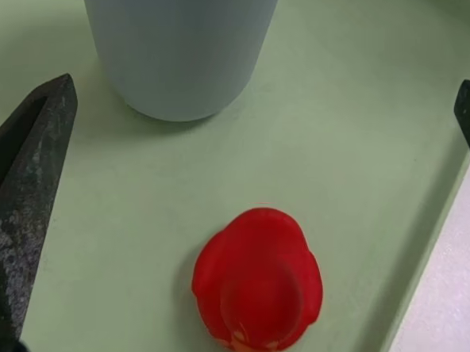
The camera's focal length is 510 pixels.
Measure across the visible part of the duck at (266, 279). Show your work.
Real span ≈ 4.4 cm
Edges: (199, 312), (313, 257)
Span in the image = √((313 - 199)² + (312 - 257)²) = 127 px
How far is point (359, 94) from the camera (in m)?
0.24
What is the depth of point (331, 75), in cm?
24.3
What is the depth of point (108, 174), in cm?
21.0
